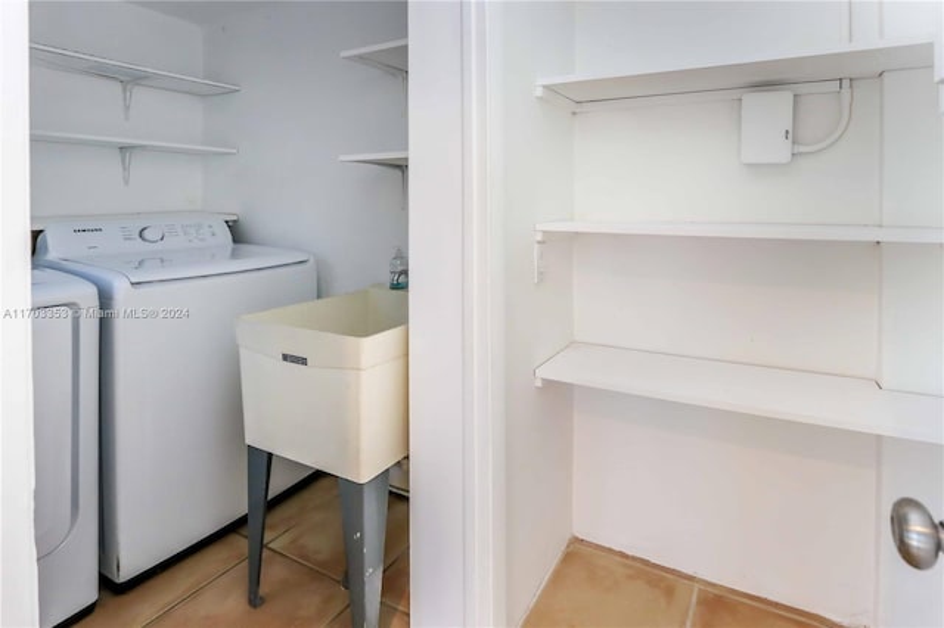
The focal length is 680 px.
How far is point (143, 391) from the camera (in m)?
1.863
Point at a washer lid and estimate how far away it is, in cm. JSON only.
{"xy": [192, 263], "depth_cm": 209.9}
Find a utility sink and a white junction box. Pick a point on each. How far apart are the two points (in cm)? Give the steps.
Utility sink: pixel (329, 382), depth ≈ 157.3 cm
White junction box: pixel (767, 127), depth ≈ 163.3 cm
Gap in the image plane ≈ 119.8 cm
Depth gap = 163.3 - 157.3 = 6.0 cm
Total distance = √(gap in the image plane² + depth gap²) = √(119.8² + 6.0²) = 120.0 cm
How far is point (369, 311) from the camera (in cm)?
215.0
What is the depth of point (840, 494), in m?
1.687
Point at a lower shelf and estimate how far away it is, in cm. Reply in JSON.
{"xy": [750, 389], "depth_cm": 158.0}
